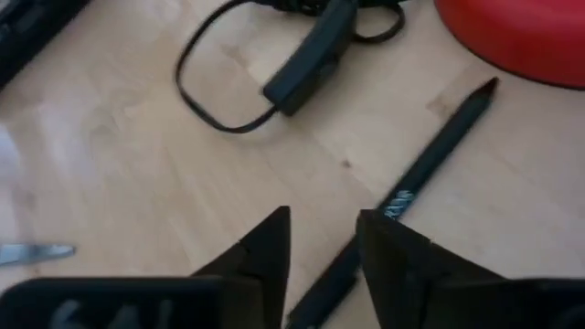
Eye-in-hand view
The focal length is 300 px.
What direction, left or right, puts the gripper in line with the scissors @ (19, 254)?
Left.
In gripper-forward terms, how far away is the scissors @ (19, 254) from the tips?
About 2.9 inches.
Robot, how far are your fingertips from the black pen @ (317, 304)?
About 1.8 inches.
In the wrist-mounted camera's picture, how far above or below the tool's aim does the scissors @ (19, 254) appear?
Down: 2.9 inches.
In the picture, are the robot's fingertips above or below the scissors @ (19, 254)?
Above.
